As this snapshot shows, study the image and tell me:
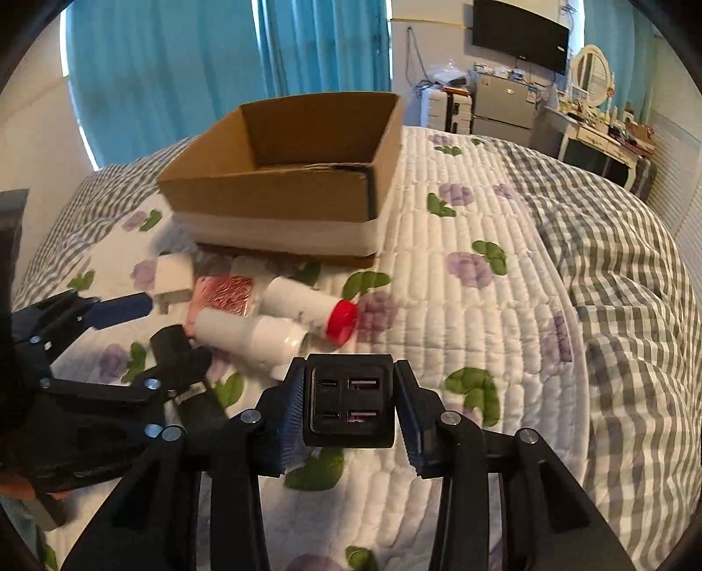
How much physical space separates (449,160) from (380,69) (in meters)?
1.821

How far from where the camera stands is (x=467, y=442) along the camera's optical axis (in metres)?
0.063

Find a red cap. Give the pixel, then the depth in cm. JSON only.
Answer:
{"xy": [342, 322], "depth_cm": 20.1}

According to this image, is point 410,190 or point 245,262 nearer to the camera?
point 245,262

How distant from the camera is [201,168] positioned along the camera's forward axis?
25.4 centimetres

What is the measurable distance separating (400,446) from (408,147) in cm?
39.2

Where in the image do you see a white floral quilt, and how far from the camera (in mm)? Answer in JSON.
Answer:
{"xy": [461, 308], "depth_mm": 198}

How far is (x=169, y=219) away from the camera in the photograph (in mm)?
309

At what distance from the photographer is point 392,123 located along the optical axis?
20.2 centimetres

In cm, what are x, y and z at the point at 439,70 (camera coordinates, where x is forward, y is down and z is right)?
(118.0, -139.4, 55.4)

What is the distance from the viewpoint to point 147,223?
0.293 meters

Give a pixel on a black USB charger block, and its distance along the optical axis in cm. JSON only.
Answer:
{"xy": [349, 398], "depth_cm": 10.3}

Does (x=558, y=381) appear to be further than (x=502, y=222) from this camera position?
No

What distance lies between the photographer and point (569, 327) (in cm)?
14.8

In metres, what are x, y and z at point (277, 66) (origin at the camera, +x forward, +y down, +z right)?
(1.465, -1.743, -0.560)

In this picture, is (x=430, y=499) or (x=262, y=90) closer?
(x=430, y=499)

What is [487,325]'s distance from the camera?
18.3 centimetres

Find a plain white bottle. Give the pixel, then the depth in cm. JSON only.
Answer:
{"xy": [246, 332], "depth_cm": 19.1}

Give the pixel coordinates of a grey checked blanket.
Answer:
(614, 264)

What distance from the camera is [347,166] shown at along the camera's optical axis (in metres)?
0.163

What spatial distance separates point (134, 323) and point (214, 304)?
106 millimetres

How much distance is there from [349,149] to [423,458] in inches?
13.99

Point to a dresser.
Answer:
[606,141]
